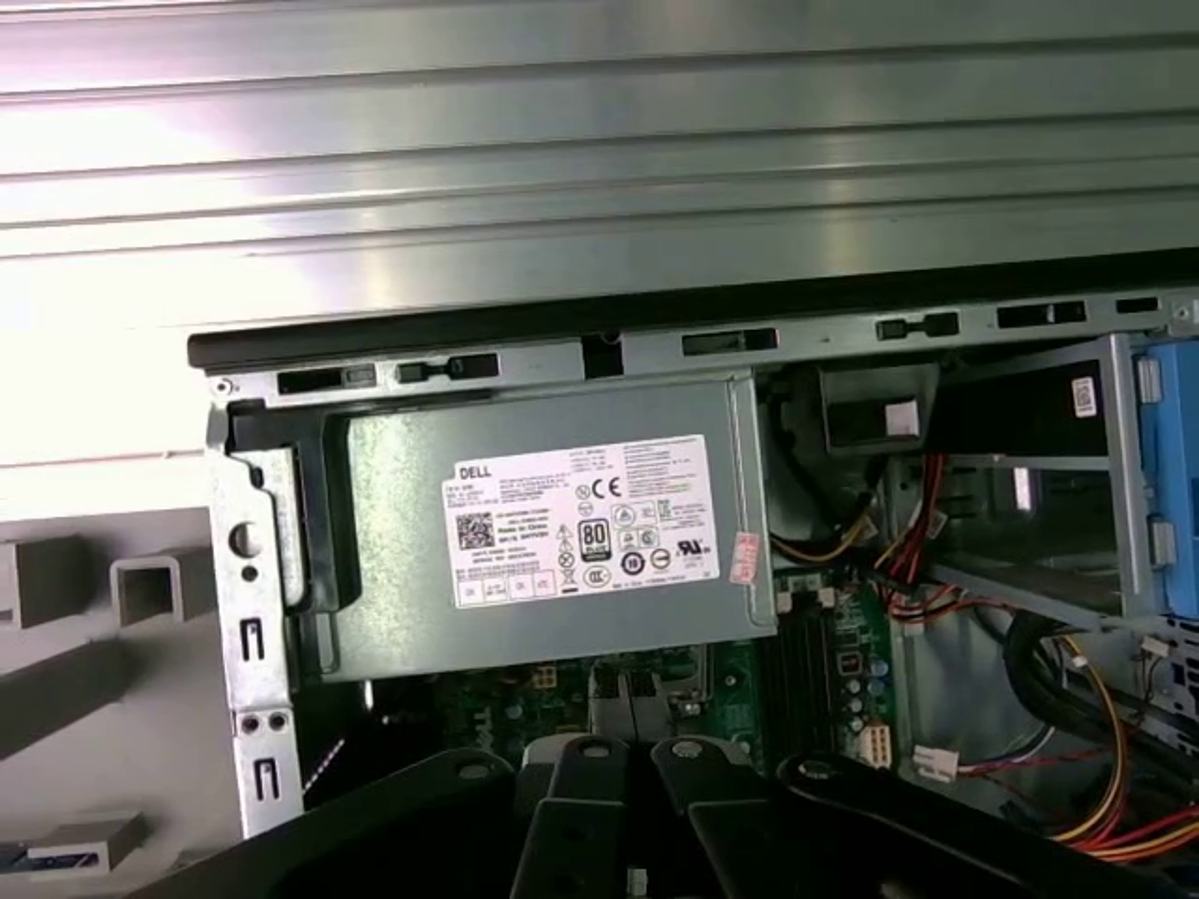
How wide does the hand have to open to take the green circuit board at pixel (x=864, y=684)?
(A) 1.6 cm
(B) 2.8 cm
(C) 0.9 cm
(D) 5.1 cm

B

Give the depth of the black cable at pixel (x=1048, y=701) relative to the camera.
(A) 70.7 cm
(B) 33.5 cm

B

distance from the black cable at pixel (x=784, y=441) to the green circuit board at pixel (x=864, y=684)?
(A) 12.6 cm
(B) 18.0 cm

A

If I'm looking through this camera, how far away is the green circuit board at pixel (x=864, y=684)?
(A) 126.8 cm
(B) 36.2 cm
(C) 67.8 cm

B

